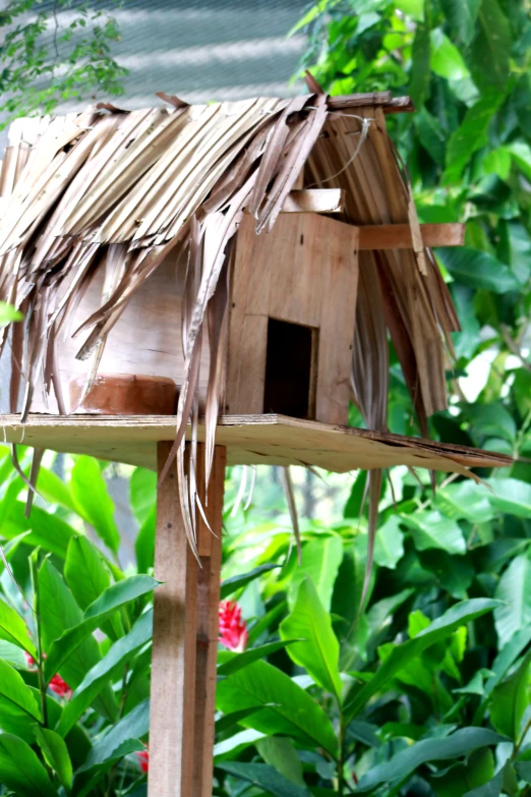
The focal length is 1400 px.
I want to know how far the plant stem at pixel (38, 632) is from the camera. (in m)

2.04 m

Find the real distance, not the image one, between the spot at pixel (250, 402) and the hanging string at pixel (358, 147). (in m)

0.35 m

Along the viewing direction, how far away is the spot at pixel (154, 82)? (in m)

2.59 m

In this picture, how far from the camera is the hanging string? (in m)

1.75 m

how far away is the wooden beam at pixel (404, 235) from the camera in this shot
(in m)

1.93 m

I'm trying to tell which is farther from the camera, the spot at pixel (217, 52) or the spot at pixel (276, 161).

the spot at pixel (217, 52)

Work out how far the spot at pixel (250, 402) is from the camera's viewpoint. (in m)

1.76 m

